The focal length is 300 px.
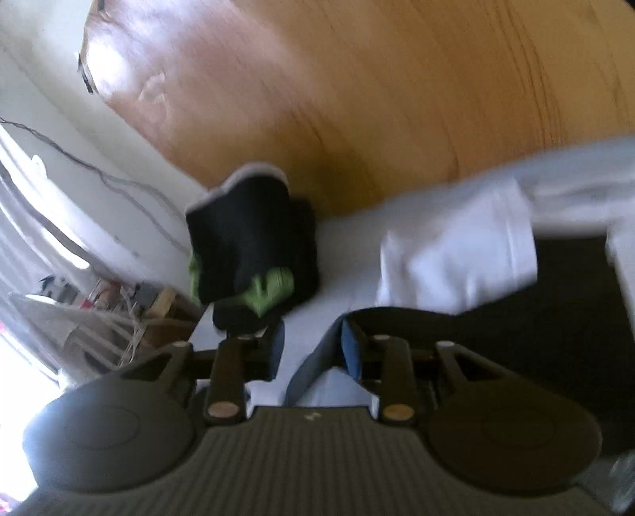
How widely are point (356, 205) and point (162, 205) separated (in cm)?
51.8

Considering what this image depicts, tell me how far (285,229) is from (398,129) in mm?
192

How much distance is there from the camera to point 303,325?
0.355 m

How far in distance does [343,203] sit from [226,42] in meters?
0.308

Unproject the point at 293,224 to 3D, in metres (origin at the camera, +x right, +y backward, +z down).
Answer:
(-0.028, -0.388, -0.046)

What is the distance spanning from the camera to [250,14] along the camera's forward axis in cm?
24.7

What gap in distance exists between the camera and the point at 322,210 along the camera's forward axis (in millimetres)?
505

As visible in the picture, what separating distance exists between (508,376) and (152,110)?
57.6 cm

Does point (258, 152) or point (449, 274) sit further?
point (258, 152)

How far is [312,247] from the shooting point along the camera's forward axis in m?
0.410

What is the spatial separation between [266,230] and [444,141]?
0.812 feet

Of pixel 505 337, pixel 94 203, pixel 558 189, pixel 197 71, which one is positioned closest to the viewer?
pixel 505 337

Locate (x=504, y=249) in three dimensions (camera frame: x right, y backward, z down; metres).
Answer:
(0.164, -0.215, -0.009)

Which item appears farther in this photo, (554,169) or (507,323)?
(554,169)

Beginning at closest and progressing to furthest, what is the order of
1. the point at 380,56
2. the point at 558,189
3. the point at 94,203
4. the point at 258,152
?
the point at 558,189 < the point at 380,56 < the point at 258,152 < the point at 94,203

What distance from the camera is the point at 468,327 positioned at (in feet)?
0.631

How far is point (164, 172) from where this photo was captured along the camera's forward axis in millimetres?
569

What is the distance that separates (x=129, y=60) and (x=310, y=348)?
524 mm

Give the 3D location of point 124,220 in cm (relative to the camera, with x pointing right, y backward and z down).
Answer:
(-49.3, -64.9, -10.1)

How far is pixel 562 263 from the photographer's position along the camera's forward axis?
162mm

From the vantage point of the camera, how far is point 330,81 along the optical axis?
0.307m

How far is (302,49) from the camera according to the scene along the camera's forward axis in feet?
0.912

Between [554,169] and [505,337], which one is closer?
[505,337]
